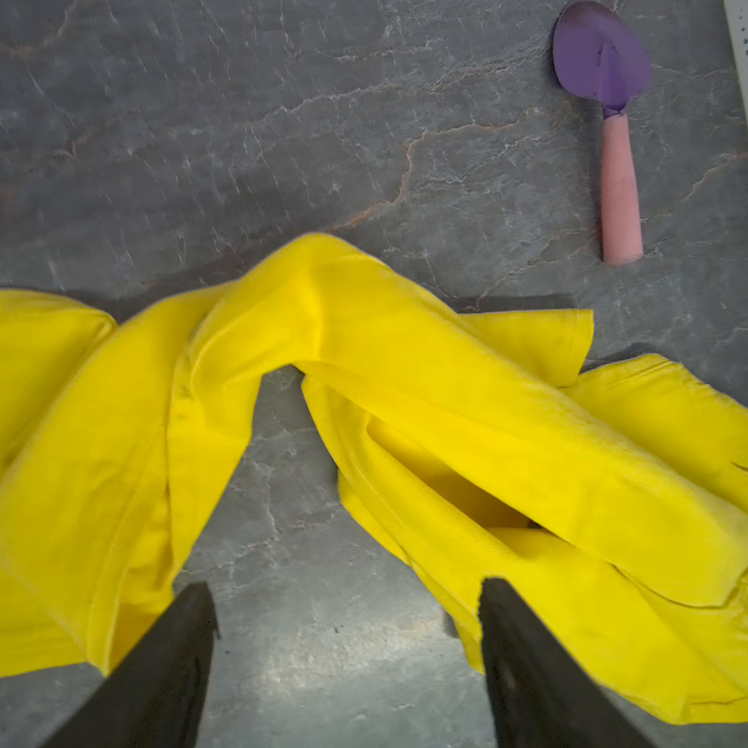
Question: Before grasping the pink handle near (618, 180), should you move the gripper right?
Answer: yep

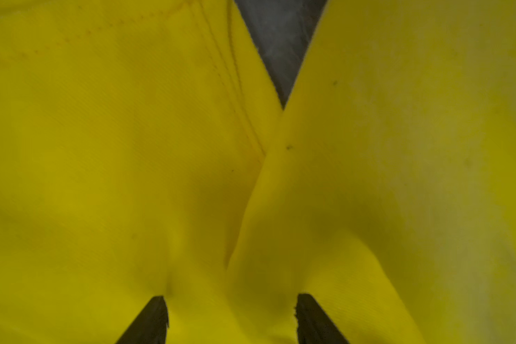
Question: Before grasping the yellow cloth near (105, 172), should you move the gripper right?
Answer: nope

